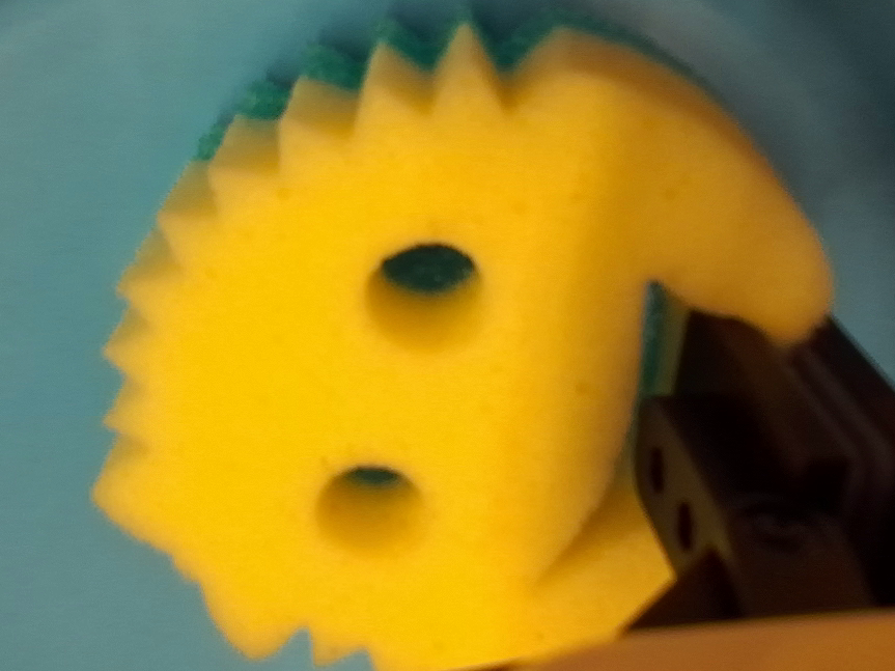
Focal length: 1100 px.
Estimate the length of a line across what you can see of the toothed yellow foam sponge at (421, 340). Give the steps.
True span: about 7.0 cm
Edges: (173, 193), (621, 458)
Span in pixels = sqrt((621 - 173)^2 + (458 - 193)^2) = 521 px
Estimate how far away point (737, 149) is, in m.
0.134
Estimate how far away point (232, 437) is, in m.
0.150
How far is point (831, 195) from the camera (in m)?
0.197
